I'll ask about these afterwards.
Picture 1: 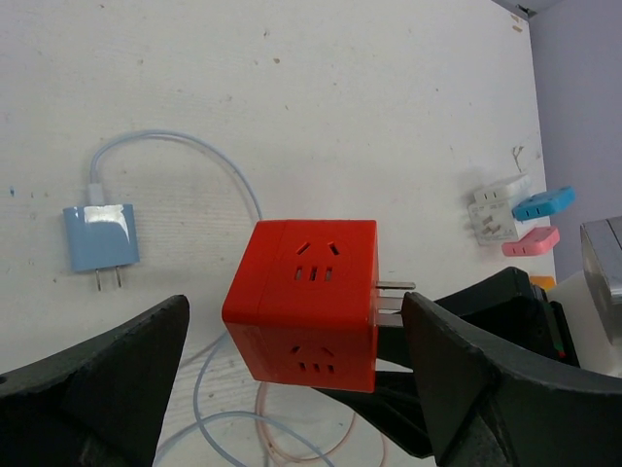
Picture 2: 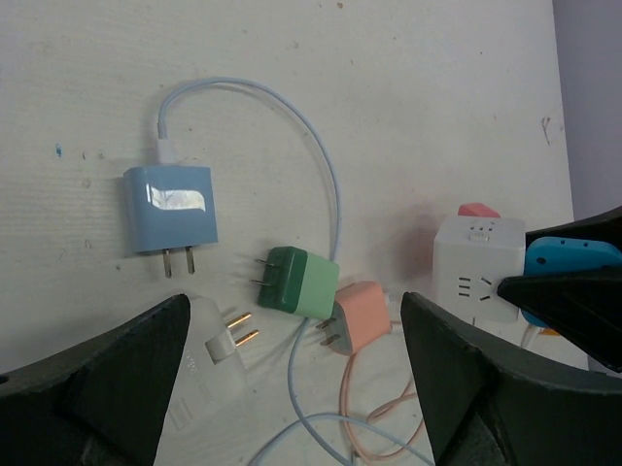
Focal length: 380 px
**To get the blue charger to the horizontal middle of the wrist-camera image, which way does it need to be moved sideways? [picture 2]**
Right.

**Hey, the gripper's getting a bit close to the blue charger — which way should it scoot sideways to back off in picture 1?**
Left.

